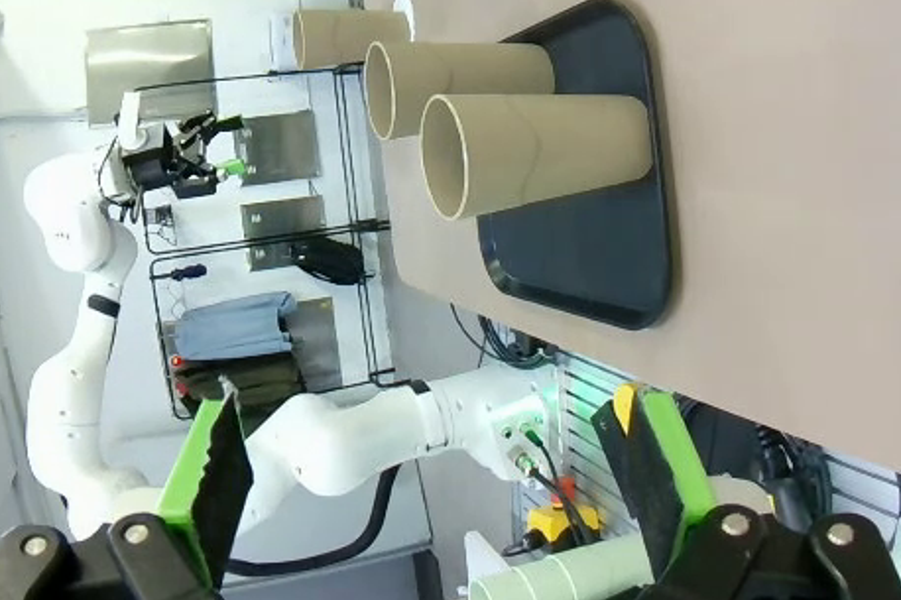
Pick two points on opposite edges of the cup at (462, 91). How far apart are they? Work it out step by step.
True size ≈ 16.8 cm
Endpoints: (366, 91), (551, 91)
Size in pixels = 551 - 366 = 185 px
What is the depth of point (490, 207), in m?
0.48
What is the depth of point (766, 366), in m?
0.42
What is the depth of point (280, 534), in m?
4.28
